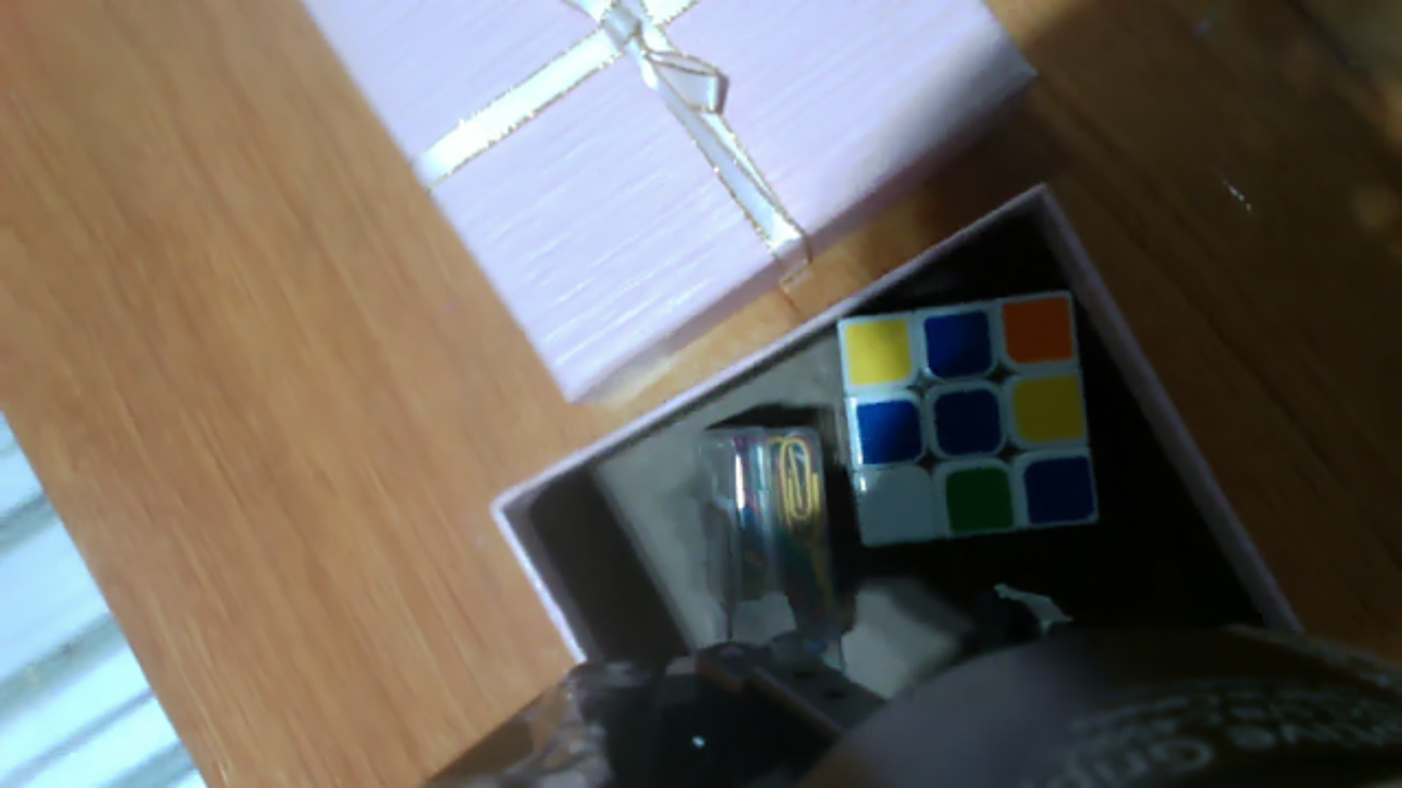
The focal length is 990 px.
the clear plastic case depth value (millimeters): 248
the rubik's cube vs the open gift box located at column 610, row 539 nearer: rubik's cube
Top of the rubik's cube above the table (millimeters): 59
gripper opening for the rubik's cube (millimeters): 54
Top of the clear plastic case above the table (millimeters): 49
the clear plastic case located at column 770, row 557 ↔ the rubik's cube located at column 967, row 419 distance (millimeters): 59
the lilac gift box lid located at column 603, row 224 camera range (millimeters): 266
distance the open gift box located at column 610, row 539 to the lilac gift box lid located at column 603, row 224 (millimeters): 91
